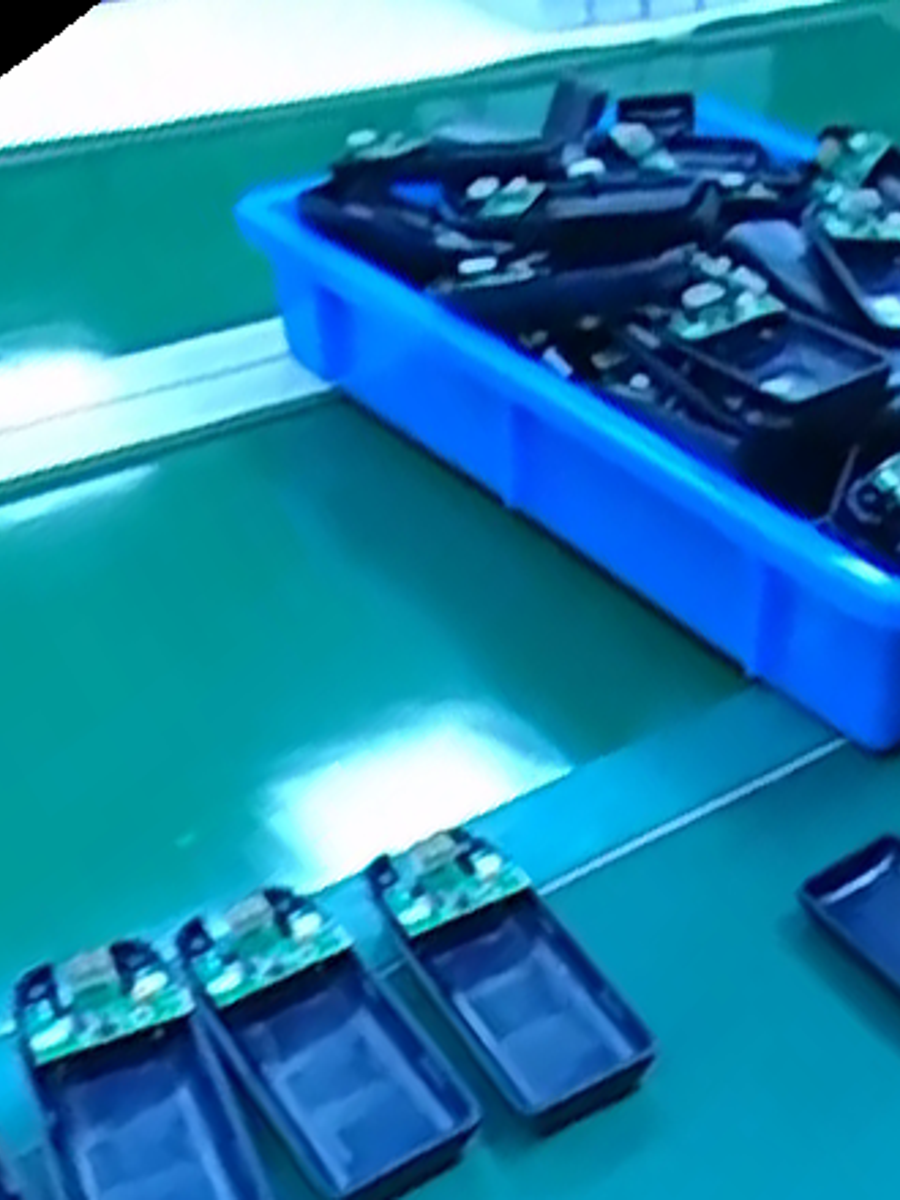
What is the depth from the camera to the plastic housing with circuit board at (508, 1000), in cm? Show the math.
Edge pixels: (415, 843), (607, 1105)
Real size across the view ≈ 9.2 cm
Size in the image = √((607 − 415)² + (1105 − 843)²) = 325 px
Focal length ≈ 1670 px
Distance from the camera = focal length × real size / size in the image = 1670 × 9.2 / 325 = 47.3 cm
